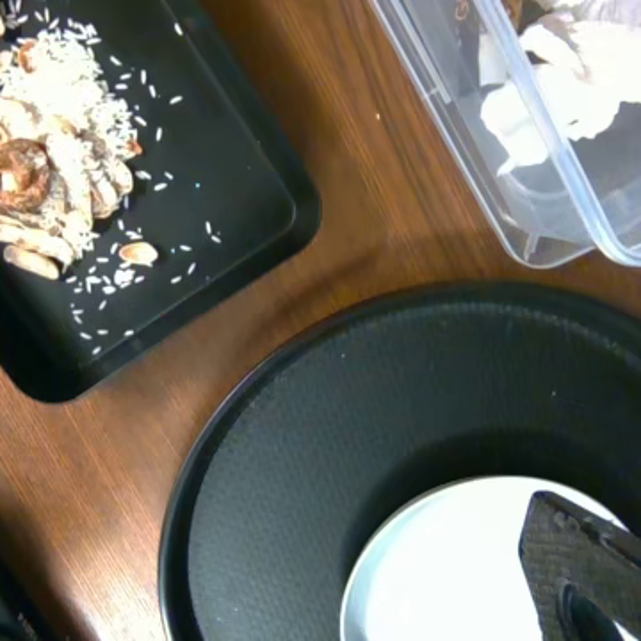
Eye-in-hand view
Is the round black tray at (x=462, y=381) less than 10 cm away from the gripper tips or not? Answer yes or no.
No
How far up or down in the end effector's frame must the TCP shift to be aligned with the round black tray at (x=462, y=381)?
11.0 cm down
